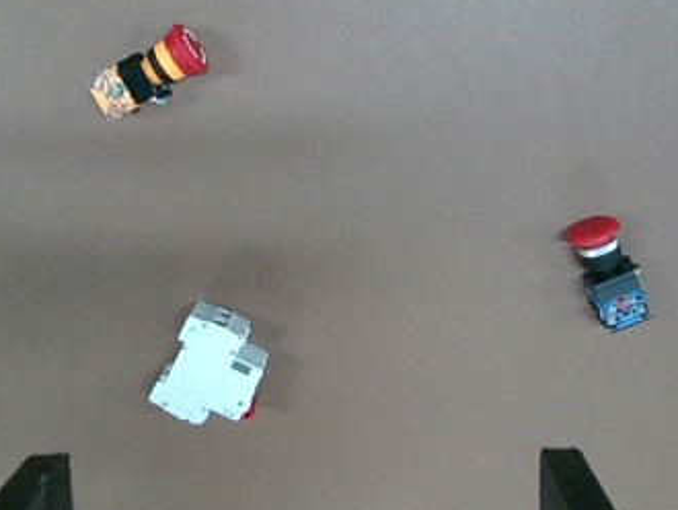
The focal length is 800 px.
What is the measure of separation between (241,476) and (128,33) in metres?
0.35

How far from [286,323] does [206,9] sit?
23.7 centimetres

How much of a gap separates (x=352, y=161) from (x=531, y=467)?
27.5 centimetres

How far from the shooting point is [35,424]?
634 millimetres

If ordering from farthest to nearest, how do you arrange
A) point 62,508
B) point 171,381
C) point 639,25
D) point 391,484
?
1. point 391,484
2. point 171,381
3. point 639,25
4. point 62,508

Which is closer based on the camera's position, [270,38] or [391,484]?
[270,38]

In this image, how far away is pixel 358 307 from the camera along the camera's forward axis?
0.60 metres

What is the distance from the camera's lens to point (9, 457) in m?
0.64

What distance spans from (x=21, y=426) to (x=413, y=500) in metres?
0.31

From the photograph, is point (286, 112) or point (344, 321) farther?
point (344, 321)

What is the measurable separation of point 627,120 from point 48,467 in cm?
50.1

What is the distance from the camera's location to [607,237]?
1.790 ft

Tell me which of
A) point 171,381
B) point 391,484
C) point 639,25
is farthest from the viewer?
point 391,484

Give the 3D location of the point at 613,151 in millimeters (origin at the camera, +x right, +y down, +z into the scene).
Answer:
(197, -75, 562)

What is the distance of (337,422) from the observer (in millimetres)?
625

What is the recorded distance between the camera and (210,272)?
59.8 cm

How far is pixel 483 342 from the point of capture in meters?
0.60

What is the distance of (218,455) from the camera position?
0.64m

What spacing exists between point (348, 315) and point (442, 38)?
215mm

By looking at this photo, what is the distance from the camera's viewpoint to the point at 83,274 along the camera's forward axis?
0.60 meters

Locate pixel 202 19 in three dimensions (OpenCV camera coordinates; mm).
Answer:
(-97, -166, 550)

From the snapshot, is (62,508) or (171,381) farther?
(171,381)

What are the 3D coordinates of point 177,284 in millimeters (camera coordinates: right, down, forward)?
(-120, 21, 601)
